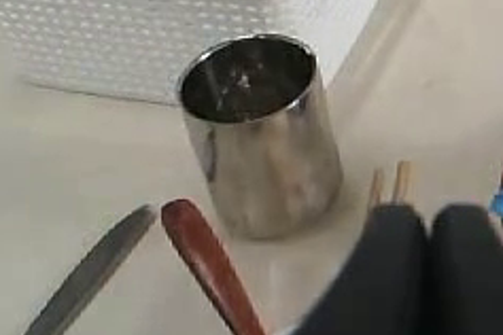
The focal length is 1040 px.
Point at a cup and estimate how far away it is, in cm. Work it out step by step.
Location: (255, 100)
Edge pixels: (236, 38), (291, 232)
Size in pixels = √((291 − 236)² + (232 − 38)²) = 202 px
True size ≈ 9.8 cm
Depth = focal length × true size ÷ size in pixels = 1040 × 9.8 ÷ 202 = 50.5 cm
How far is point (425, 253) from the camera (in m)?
0.102
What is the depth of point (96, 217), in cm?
53.8
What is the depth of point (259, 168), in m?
0.470
